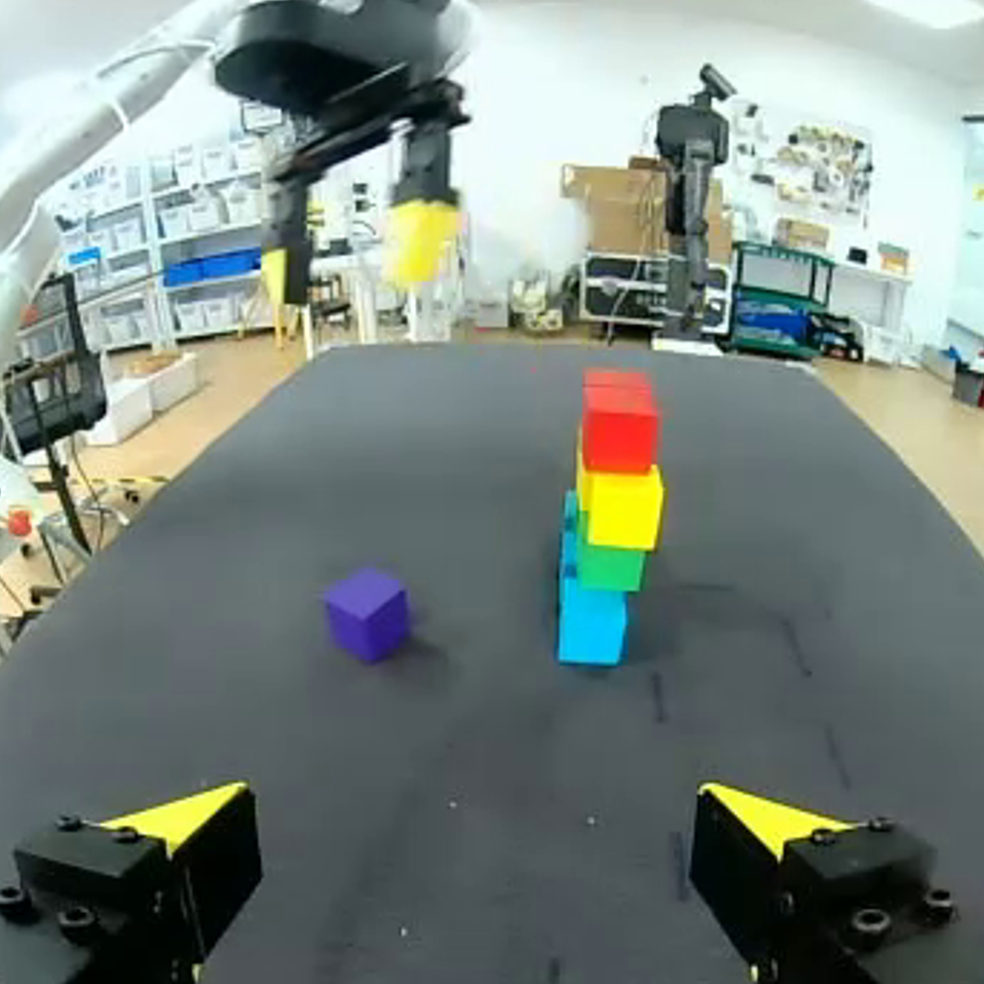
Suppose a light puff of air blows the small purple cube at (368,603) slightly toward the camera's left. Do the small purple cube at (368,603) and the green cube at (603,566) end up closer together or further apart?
Further apart.
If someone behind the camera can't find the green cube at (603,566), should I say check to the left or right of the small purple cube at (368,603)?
Right.
